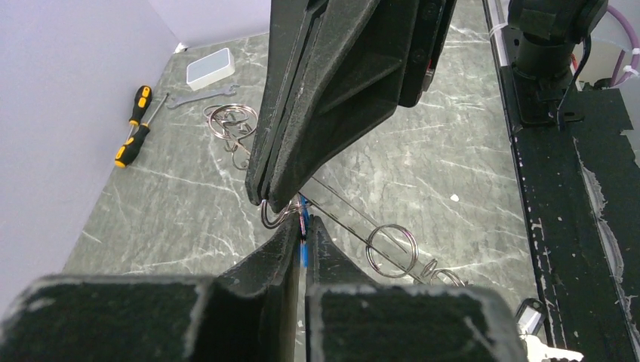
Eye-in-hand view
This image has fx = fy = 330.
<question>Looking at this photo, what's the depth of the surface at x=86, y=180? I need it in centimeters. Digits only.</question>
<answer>60.8</answer>
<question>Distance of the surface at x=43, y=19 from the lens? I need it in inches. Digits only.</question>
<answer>21.6</answer>
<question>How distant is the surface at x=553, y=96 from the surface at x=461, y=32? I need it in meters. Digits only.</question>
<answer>0.200</answer>
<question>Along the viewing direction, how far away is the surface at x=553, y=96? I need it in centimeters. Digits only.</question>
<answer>41.9</answer>
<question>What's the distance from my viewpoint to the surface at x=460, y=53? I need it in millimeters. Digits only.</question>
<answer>524</answer>
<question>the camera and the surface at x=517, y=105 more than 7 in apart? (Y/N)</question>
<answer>Y.</answer>
